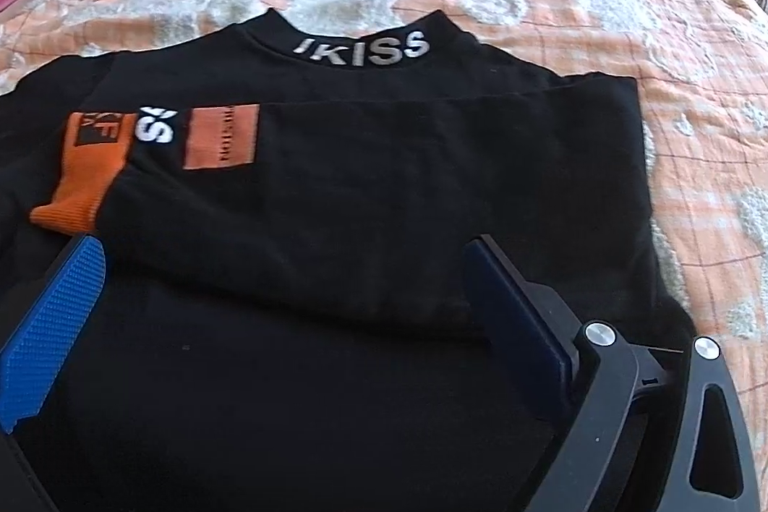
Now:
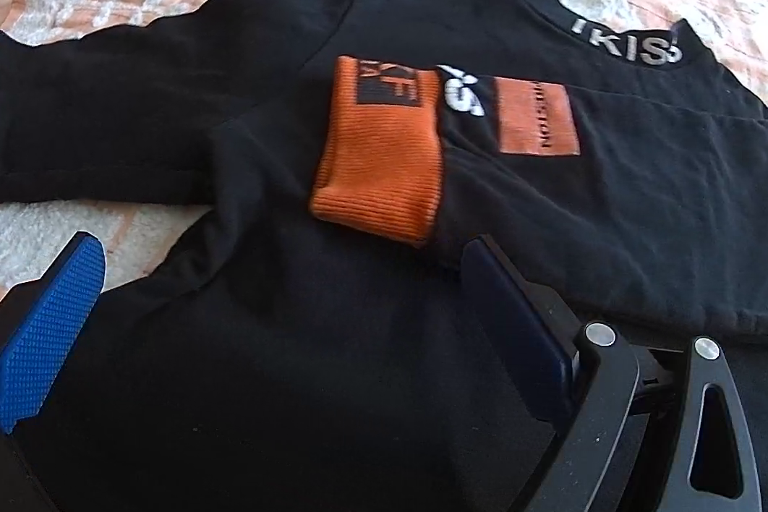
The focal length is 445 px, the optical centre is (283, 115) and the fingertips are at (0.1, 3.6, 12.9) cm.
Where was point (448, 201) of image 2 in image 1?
[106, 207]
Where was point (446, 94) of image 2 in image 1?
[136, 129]
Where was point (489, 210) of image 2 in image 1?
[135, 213]
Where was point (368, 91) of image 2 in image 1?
[84, 136]
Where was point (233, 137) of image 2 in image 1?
[0, 179]
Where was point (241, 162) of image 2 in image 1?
[2, 195]
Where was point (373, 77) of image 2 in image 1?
[89, 125]
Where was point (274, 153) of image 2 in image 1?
[24, 187]
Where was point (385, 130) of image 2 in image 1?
[87, 162]
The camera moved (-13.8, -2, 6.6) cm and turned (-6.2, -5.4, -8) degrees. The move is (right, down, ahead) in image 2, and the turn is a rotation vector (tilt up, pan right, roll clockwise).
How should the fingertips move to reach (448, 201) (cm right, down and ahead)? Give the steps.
Match in image 1: (106, 207)
Lens distortion: too large to triangulate
Depth by eye ≈ 15.5 cm
Right of the camera ≈ 6.1 cm
Down from the camera ≈ 3.2 cm
Offset = (right, down, depth) - fingertips = (6.1, 3.2, 15.5) - (0.1, 3.6, 12.9) = (6.0, -0.4, 2.6) cm
If I closed now, would that point be between the fingertips? no
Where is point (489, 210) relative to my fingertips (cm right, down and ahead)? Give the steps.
Match in image 1: (135, 213)
Lens distortion: too large to triangulate
Depth by eye ≈ 14.9 cm
Right of the camera ≈ 7.6 cm
Down from the camera ≈ 3.5 cm
Offset = (right, down, depth) - fingertips = (7.6, 3.5, 14.9) - (0.1, 3.6, 12.9) = (7.5, -0.1, 2.0) cm
If I closed now, would that point be between the fingertips? no
